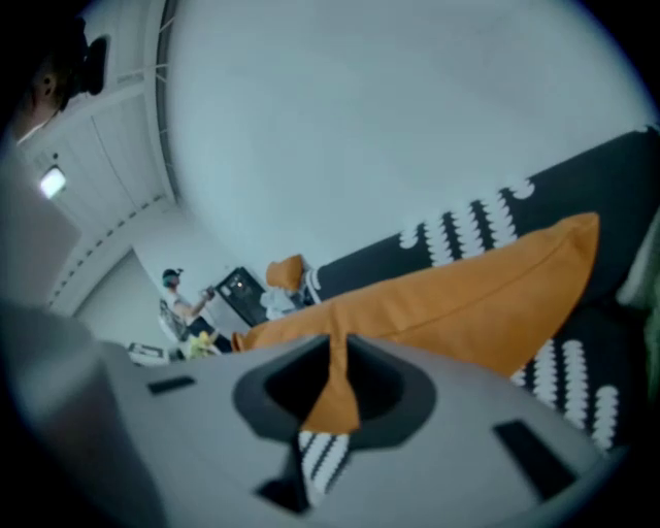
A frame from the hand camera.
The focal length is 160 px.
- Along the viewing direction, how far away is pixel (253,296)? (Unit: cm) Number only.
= 155.3
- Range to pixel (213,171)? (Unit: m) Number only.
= 0.785
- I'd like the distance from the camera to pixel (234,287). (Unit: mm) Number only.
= 1469
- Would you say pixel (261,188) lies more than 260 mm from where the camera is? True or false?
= True.
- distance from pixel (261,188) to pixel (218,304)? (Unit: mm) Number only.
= 1737
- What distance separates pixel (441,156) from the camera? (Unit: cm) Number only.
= 24.5
